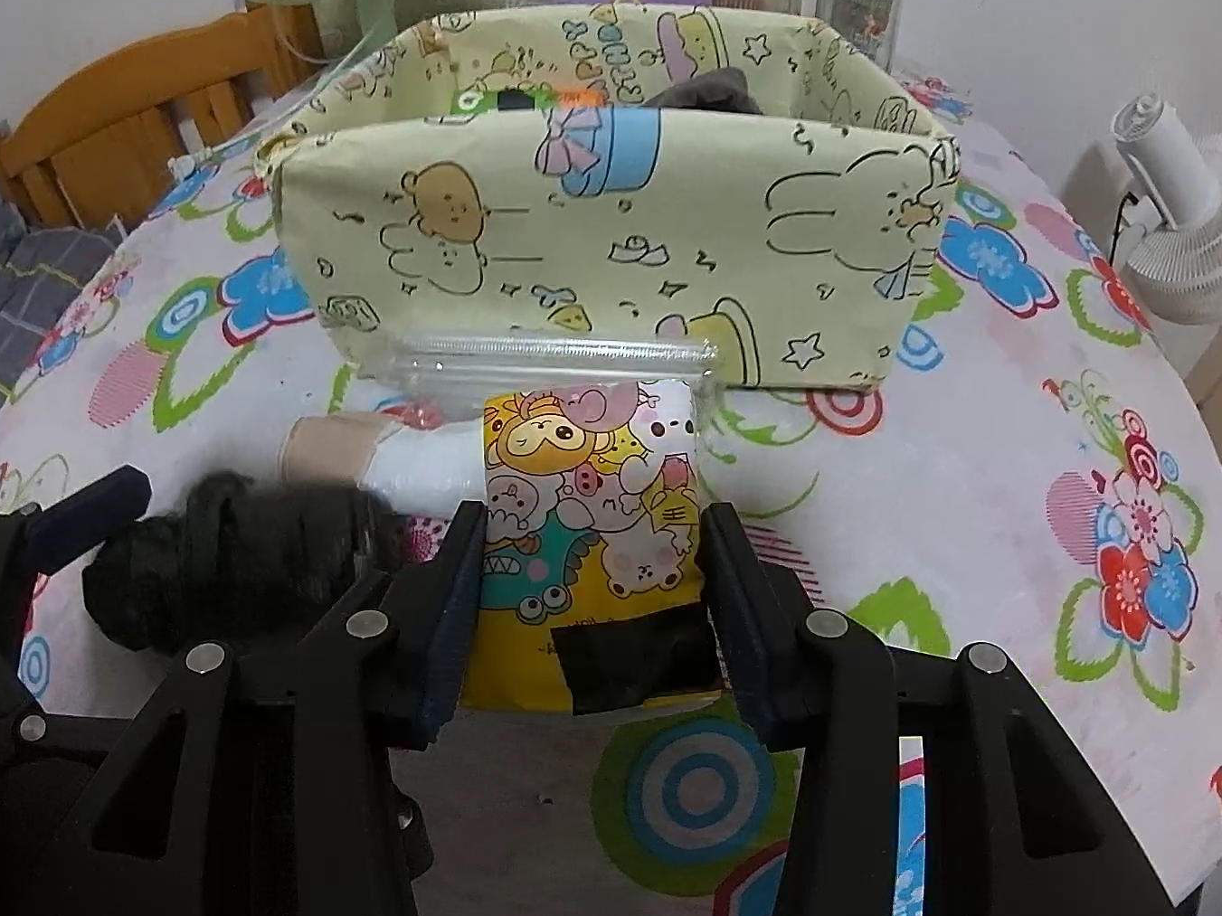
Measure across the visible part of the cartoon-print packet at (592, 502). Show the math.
True span ≈ 4.3 cm
Edge pixels: (488, 508), (698, 496)
Span in pixels = sqrt((698 - 488)^2 + (508 - 496)^2) = 210 px
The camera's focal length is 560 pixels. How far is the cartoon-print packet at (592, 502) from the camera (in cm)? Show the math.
Distance from the camera = focal length * true span / span in pixels = 560 * 4.3 / 210 = 11.5 cm
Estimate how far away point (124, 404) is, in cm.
19.9
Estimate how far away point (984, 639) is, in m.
0.122
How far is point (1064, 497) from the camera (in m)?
0.147
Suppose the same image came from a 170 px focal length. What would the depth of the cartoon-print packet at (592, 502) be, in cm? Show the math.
Distance from the camera = focal length * true span / span in pixels = 170 * 4.3 / 210 = 3.5 cm
